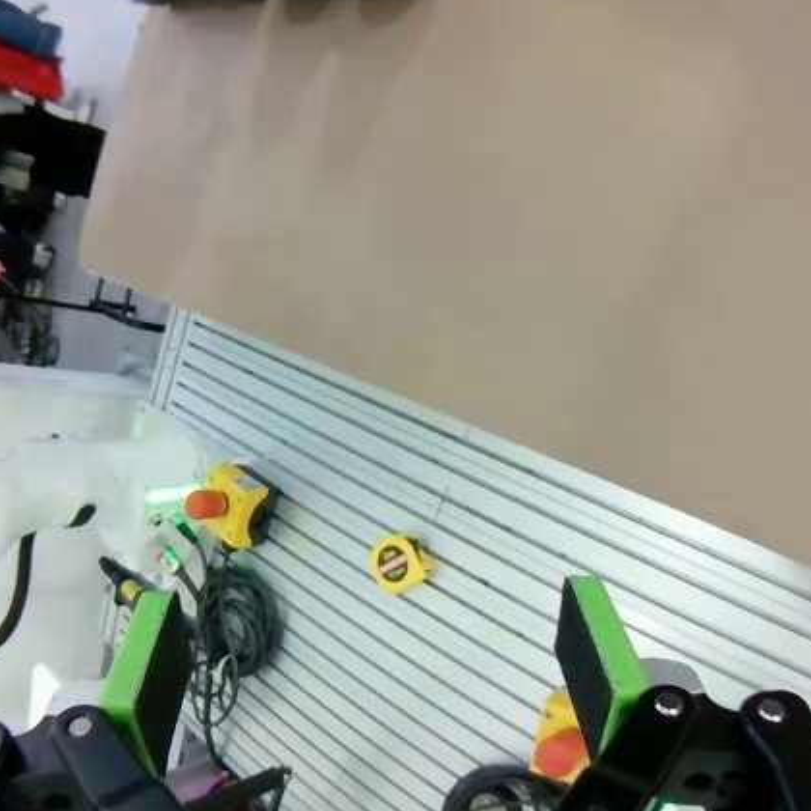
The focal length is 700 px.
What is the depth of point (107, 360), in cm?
251.9
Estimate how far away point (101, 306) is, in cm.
220.8
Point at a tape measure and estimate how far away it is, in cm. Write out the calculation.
Position in the image: (402, 566)
Edges: (384, 537), (412, 586)
Apparent span = √((412 − 384)² + (586 − 537)²) = 56 px
Physical span ≈ 5.9 cm
Depth = focal length × physical span / apparent span = 700 × 5.9 / 56 = 73.8 cm
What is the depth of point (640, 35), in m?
0.452
